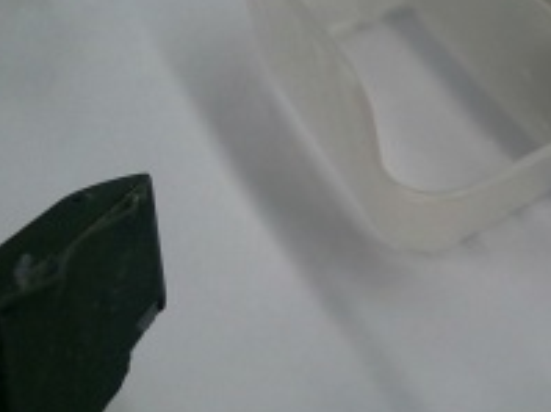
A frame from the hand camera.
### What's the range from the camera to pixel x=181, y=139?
0.264 metres

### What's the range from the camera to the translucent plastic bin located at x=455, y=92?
0.258 metres

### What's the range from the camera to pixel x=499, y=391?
0.190 metres

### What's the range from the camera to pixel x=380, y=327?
0.207 metres

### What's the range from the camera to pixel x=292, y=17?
0.175 metres

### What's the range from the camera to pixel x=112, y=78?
0.290 metres

